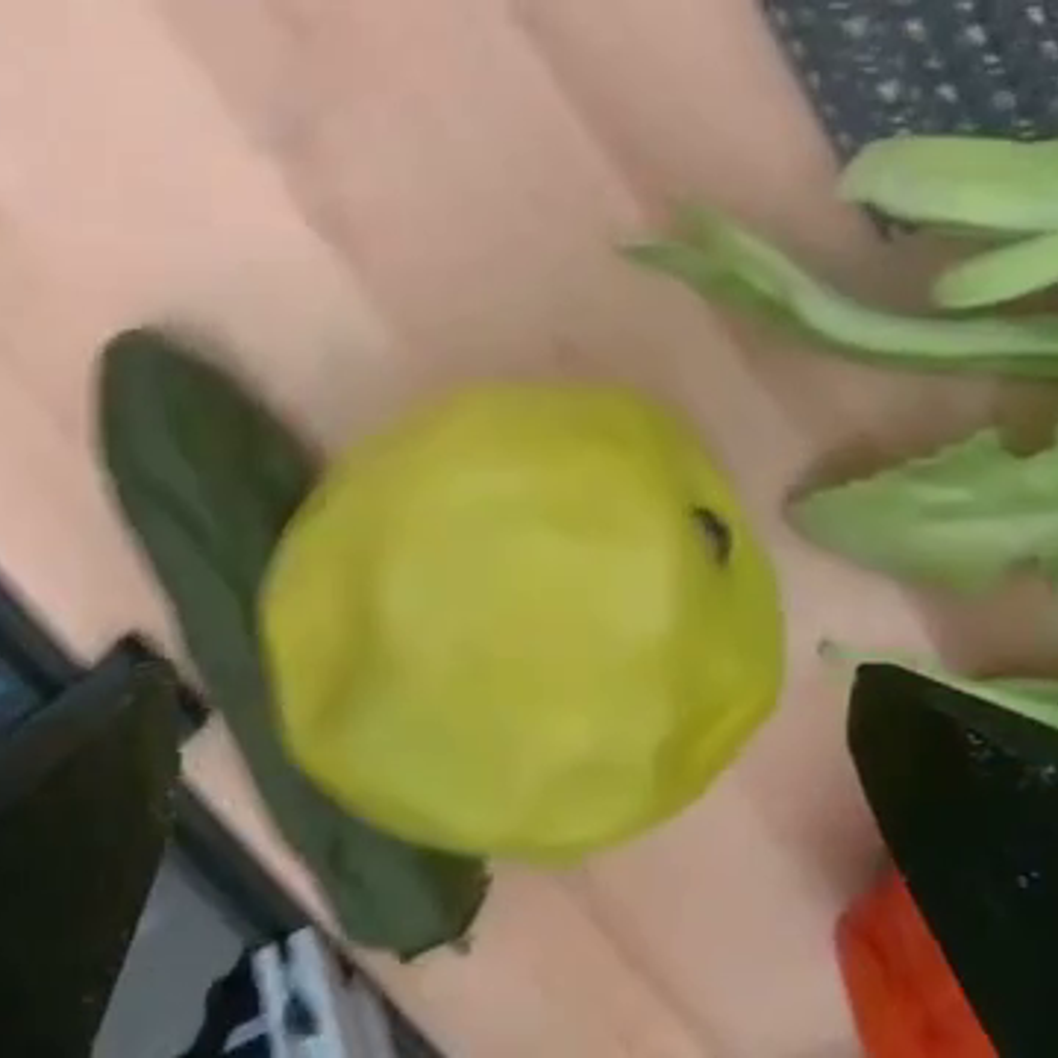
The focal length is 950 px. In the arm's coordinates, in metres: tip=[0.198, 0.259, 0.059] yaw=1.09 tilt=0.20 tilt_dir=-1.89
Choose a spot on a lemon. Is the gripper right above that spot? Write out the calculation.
Lemon: at (521, 603)
Where the gripper would land: (544, 649)
Gap right in the image ≈ -0.003 m
Gap up in the image ≈ 0.005 m
Image right, in the arm's axes = (cos(yaw), sin(yaw)) = (cos(1.09), sin(1.09)) = (0.462, 0.887)
Image up, in the arm's axes = (-sin(yaw), cos(yaw)) = (-0.887, 0.462)
Move = gap right × image right + gap up × image up = -0.003 × (0.462, 0.887) + 0.005 × (-0.887, 0.462) = (-0.006, 0.000) m
New position = tip + move = (0.198, 0.259) + (-0.006, 0.000) = (0.192, 0.259) m
Distance to move = √((-0.006)² + 0.000²) = 0.006 m
Lined up (within 0.02 m)? 0.006 < 0.02, so yes
